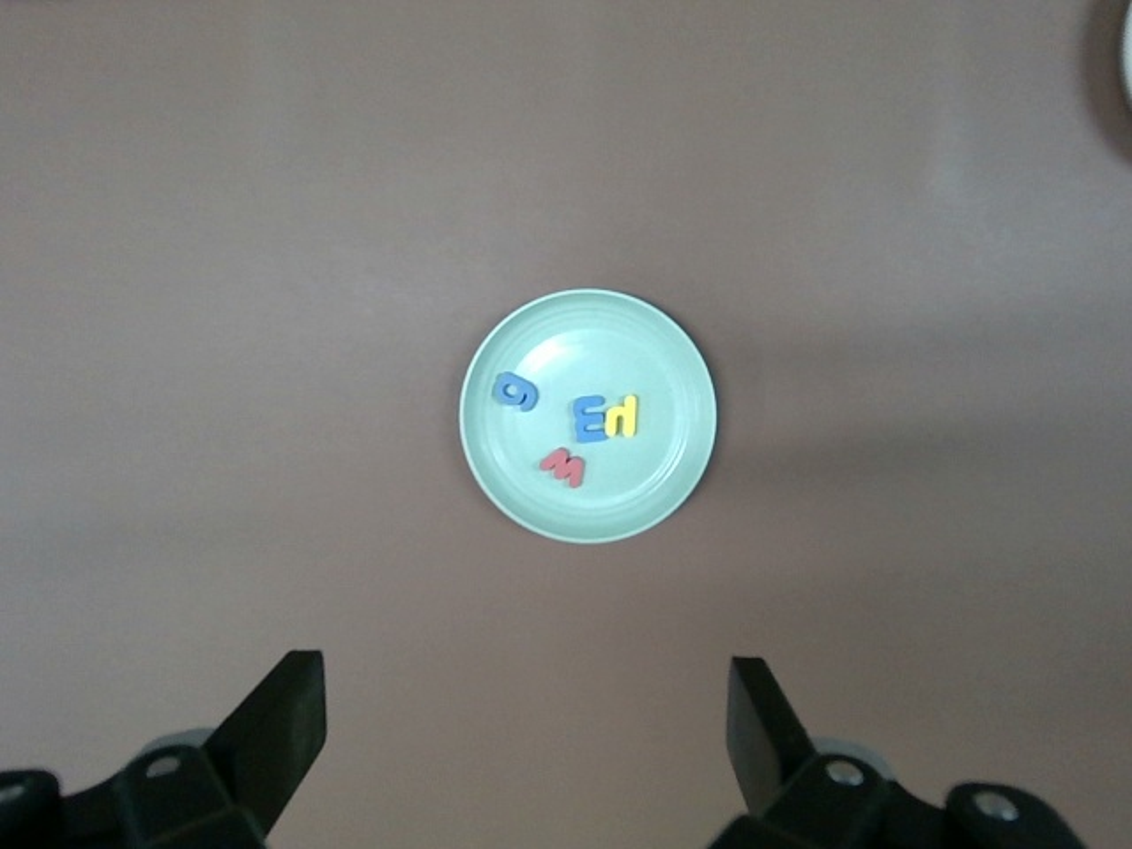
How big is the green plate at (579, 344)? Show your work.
Physical span ≈ 19.9 cm
Edge pixels: (460, 416), (715, 416)
Span in the image = 715 − 460 = 255 px
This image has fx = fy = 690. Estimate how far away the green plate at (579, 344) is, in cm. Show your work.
Depth = focal length × physical span ÷ span in the image = 690 × 19.9 ÷ 255 = 53.8 cm
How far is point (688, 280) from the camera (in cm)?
53.7
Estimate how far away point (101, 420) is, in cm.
58.2
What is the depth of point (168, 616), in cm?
60.8
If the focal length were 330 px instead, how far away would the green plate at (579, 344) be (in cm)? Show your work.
Depth = focal length × physical span ÷ span in the image = 330 × 19.9 ÷ 255 = 25.8 cm
